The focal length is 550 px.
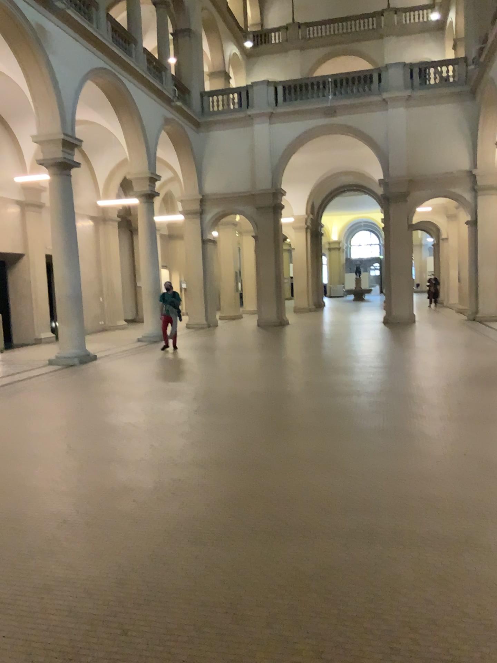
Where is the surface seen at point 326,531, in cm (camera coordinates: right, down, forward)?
(48, 126, 336)

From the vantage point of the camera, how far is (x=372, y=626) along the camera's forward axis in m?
2.44

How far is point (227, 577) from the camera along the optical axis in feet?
9.45

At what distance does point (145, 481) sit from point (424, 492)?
6.90ft

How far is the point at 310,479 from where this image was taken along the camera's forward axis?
4238mm

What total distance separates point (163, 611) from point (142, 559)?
0.53 m

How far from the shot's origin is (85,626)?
2529mm

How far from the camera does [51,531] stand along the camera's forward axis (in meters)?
3.53

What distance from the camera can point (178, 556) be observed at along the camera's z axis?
123 inches

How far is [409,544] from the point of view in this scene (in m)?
3.16

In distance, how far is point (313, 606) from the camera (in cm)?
260

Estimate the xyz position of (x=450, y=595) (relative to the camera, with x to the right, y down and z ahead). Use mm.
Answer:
(973, 1300, 2645)

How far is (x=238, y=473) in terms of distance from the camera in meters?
4.41

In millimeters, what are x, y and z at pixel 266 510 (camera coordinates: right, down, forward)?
(129, 1246, 3701)
